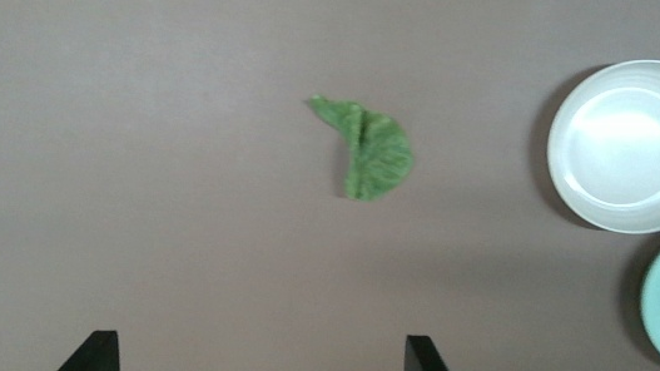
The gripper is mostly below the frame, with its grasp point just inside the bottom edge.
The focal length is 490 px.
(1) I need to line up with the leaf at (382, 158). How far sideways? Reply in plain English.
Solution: The horizontal offset in the image from the tool tip to the leaf at (382, 158) is 12 centimetres right.
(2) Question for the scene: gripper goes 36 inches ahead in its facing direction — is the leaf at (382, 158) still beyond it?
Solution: No
